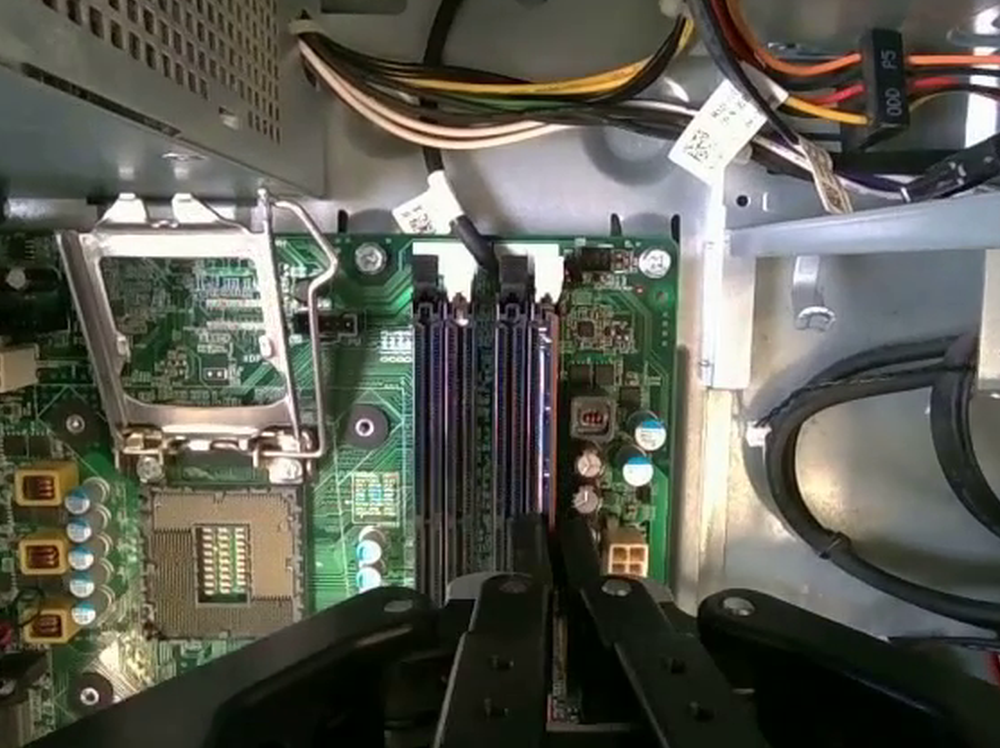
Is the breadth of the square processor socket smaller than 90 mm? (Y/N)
Y
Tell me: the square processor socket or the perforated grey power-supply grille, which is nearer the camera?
the perforated grey power-supply grille
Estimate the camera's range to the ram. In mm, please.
about 168 mm
